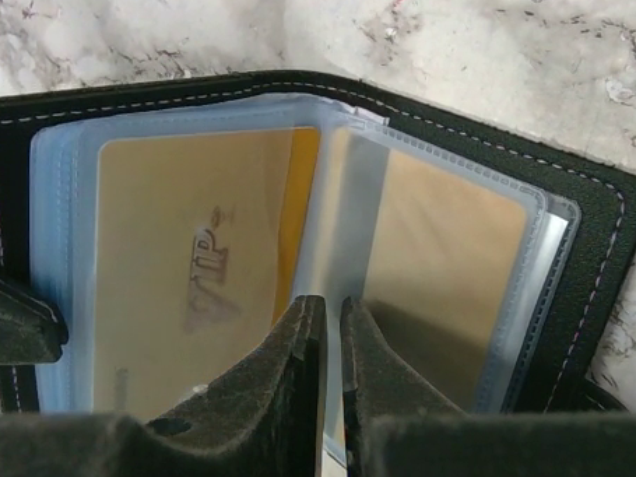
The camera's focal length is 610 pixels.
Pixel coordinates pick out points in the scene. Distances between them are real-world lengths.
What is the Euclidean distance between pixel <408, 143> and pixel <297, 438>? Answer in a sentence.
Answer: The actual distance between pixel <408, 143> and pixel <297, 438> is close to 0.069 meters.
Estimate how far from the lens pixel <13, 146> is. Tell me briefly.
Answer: Looking through the camera, pixel <13, 146> is about 0.112 meters away.
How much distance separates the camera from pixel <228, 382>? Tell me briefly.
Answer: Along the camera's viewing axis, pixel <228, 382> is 0.094 meters out.
